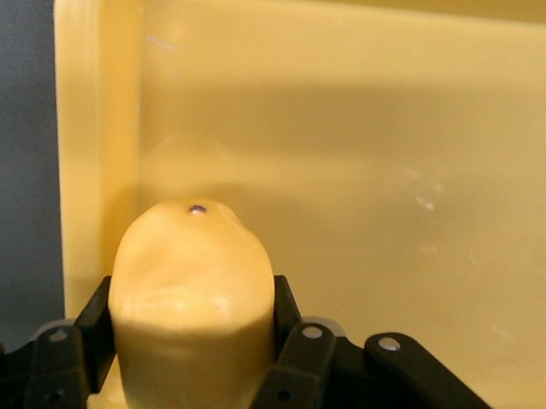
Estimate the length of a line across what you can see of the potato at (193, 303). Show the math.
Physical size ≈ 5.1 cm
Edges: (110, 305), (273, 303)
Size in pixels = √((273 - 110)² + (305 - 303)²) = 163 px
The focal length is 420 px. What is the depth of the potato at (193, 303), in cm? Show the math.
Distance from the camera = focal length · physical size / size in pixels = 420 · 5.1 / 163 = 13.1 cm
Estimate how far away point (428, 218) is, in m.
0.199
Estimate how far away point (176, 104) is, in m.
0.169
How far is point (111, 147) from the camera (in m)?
0.155
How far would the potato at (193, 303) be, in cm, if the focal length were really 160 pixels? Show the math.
Distance from the camera = focal length · physical size / size in pixels = 160 · 5.1 / 163 = 5.0 cm
